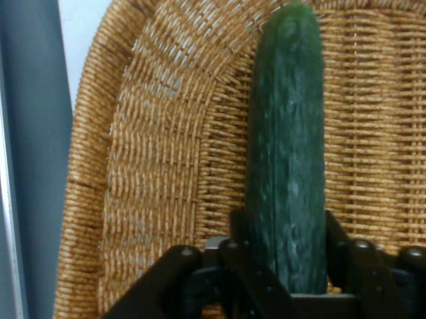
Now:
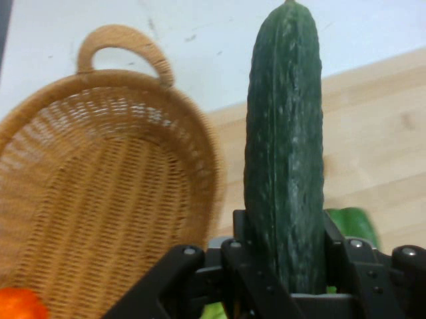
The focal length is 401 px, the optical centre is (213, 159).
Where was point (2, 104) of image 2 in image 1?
[77, 16]
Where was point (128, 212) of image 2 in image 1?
[387, 155]
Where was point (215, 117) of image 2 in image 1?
out of view
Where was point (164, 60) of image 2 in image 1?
out of view
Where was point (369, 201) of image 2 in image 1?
out of view
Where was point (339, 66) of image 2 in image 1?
out of view
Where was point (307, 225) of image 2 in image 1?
moved
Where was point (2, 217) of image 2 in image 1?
[148, 208]
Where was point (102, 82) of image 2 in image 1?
out of view
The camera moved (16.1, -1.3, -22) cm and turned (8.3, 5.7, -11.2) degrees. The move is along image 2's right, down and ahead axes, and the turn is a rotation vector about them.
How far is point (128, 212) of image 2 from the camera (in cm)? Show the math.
In image 1: (387, 155)
Lens distortion: small
With the camera's turn undone = (387, 155) rotated by (-8.3, -5.7, 11.2) degrees = (336, 242)
Parallax in x = 336 - 128 = 208 px
Pixels from centre = 336 - 213 = 123 px
Depth = (focal length * move right - pixels from centre * move ahead) / parallax = (401 * 16.1 - 123 * (-22)) / 208 = (6456.1 - (-2706)) / 208 = 9162.1 / 208 = 44.0 cm
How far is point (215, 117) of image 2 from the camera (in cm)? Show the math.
In image 1: out of view, so can't triangulate
Estimated depth: about 47.4 cm
